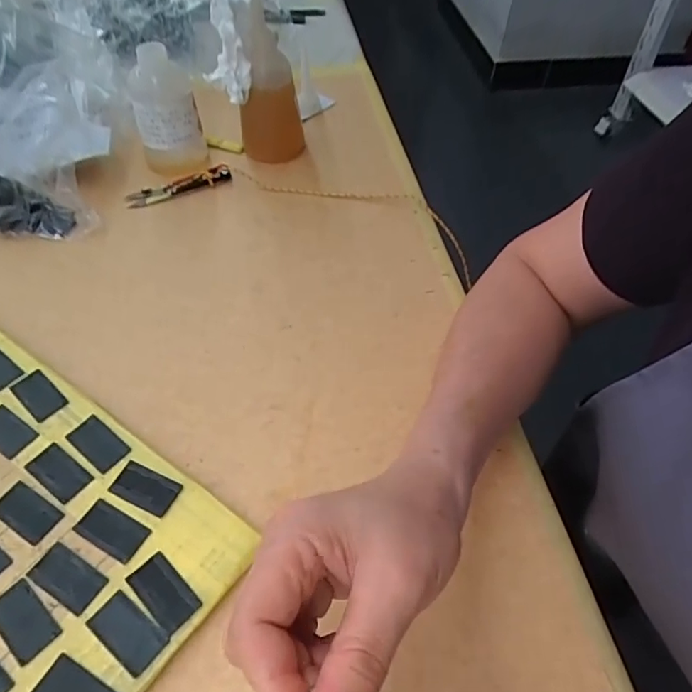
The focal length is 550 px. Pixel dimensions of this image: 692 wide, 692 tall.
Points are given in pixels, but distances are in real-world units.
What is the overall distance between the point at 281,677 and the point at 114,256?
16.23 inches

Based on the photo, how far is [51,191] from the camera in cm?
52.1

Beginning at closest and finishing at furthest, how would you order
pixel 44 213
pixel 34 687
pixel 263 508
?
pixel 34 687
pixel 263 508
pixel 44 213

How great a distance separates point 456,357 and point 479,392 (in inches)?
1.41

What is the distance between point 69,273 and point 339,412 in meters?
0.281

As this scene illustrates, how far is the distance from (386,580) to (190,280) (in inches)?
13.49

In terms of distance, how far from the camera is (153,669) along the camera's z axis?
289mm

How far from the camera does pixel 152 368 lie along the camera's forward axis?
0.424 meters

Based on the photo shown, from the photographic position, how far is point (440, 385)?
0.324 meters

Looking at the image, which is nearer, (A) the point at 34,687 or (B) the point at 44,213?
(A) the point at 34,687

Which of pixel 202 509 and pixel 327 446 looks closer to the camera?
pixel 202 509

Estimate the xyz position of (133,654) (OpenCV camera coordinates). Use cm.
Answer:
(-11.3, 16.4, 29.1)

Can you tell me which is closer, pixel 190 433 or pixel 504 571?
pixel 504 571

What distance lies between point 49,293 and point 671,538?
0.475 meters

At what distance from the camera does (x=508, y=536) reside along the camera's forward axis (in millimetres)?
340

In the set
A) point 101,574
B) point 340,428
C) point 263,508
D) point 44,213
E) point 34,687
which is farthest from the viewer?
point 44,213

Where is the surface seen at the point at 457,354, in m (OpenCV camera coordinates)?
(0.071, 0.006, 0.348)

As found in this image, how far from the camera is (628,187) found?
1.023ft

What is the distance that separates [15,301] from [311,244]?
0.259 metres

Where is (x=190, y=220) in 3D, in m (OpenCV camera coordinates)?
(-0.153, -0.123, 0.537)

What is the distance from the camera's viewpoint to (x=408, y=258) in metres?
0.501

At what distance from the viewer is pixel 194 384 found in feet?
1.362

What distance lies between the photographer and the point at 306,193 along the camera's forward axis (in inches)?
22.05
